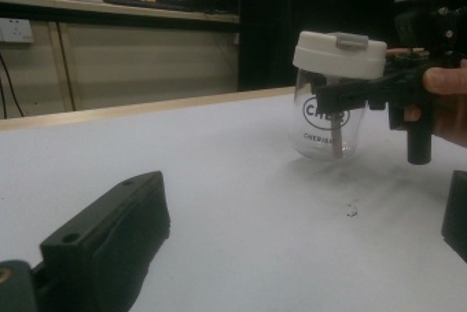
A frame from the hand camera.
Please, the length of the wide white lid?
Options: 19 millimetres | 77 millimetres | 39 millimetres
77 millimetres
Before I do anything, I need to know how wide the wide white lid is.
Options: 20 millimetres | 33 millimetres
33 millimetres
